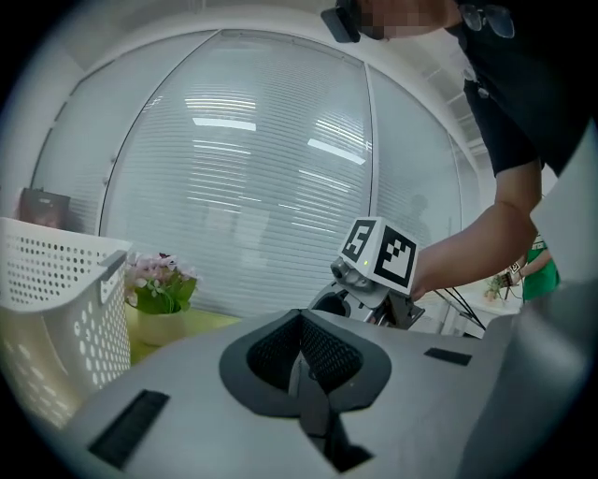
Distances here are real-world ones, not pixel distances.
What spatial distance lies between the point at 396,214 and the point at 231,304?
0.776 m

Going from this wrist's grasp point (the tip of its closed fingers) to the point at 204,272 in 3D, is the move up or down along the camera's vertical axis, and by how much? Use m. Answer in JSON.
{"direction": "down", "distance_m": 0.051}

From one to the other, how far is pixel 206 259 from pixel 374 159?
77.1 centimetres

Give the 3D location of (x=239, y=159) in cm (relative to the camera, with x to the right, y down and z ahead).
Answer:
(-20.0, -27.6, 42.2)

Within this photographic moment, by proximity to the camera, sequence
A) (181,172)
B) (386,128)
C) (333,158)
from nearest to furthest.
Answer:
(181,172), (333,158), (386,128)

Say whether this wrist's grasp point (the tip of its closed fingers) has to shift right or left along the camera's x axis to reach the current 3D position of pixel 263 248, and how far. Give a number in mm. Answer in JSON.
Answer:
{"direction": "left", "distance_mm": 124}

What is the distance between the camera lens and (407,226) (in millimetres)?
596

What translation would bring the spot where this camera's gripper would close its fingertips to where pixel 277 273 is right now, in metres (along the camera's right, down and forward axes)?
(-0.080, 0.058, 0.356)

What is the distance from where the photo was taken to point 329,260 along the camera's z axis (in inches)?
20.10

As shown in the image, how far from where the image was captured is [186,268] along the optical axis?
270mm

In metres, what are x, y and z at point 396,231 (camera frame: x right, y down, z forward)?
(0.101, -0.009, 0.129)

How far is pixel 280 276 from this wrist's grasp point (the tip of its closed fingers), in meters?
0.372

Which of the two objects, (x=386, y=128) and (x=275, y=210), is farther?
(x=386, y=128)

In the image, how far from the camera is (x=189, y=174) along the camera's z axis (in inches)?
15.00

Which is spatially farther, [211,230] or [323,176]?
[323,176]

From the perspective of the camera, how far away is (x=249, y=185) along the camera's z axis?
43.5 cm

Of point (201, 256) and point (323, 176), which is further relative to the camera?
point (323, 176)

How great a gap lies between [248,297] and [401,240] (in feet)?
1.512

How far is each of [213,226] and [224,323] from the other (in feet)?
0.984

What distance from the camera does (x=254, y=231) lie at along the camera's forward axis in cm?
44.5

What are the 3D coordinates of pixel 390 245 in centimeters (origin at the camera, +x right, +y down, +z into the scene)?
(9.0, 0.5, 12.5)

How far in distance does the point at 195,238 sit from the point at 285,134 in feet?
1.594

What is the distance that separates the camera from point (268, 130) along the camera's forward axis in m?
0.441

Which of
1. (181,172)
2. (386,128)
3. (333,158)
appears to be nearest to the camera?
(181,172)

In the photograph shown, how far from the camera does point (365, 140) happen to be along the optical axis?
0.538 m

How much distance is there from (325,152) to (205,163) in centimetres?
44.3

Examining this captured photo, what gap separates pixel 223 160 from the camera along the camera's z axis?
409 millimetres
